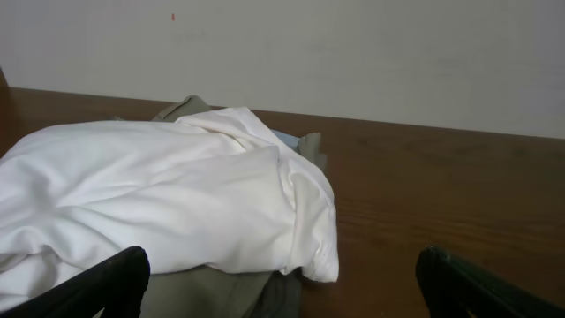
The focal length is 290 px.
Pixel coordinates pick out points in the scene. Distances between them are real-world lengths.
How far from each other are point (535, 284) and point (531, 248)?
0.062m

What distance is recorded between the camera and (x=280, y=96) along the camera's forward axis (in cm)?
60.2

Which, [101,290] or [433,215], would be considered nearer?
[101,290]

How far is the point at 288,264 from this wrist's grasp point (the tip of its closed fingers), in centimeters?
12.0

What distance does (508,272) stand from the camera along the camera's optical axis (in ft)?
1.033

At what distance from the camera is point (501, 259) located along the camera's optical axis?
1.084ft

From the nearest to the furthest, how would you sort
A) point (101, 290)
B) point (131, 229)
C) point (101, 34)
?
point (101, 290), point (131, 229), point (101, 34)

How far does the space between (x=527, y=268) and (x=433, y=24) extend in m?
0.431

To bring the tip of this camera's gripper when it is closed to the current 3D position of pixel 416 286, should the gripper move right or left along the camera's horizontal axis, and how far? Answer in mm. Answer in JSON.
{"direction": "right", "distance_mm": 134}

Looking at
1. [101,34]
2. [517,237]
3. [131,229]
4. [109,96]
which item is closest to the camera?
[131,229]

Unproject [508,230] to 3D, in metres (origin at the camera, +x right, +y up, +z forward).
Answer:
(0.294, -0.094, 0.373)

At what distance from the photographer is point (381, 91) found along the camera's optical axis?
1.960 ft

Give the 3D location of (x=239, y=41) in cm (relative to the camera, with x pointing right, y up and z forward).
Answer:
(-8.6, 22.4, 54.6)

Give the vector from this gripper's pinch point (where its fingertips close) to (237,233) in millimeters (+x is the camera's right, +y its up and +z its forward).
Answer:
(-32, -17, 103)

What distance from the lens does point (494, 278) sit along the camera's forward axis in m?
0.068

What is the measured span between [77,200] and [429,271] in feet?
0.742

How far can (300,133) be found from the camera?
21.45 inches

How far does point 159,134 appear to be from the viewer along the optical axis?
0.268 m

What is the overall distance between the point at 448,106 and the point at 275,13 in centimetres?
41.1

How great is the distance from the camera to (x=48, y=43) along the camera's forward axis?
544 mm

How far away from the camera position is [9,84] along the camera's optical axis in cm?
58.4

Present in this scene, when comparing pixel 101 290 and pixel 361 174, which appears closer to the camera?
pixel 101 290

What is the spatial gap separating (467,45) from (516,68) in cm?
12.2

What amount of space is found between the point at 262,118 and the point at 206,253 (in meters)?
0.424

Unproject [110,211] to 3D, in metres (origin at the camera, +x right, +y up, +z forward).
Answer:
(-0.121, -0.036, 0.197)

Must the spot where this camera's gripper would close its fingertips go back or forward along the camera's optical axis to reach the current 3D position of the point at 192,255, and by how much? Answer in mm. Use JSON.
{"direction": "forward", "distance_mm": 87}

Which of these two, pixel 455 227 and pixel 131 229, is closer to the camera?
pixel 131 229
